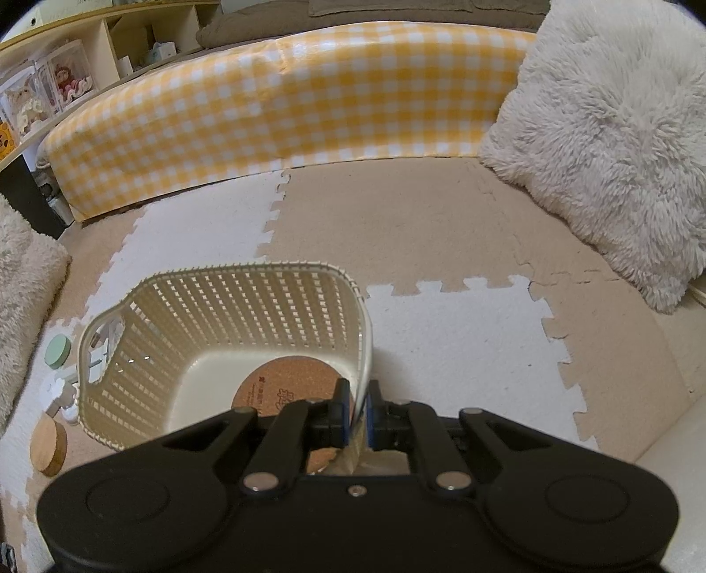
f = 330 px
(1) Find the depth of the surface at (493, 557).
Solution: about 3.4 centimetres
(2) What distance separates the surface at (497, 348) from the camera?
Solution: about 26.0 centimetres
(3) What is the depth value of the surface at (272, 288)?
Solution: about 21.4 centimetres
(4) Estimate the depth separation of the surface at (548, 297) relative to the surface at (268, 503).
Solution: about 24.0 centimetres
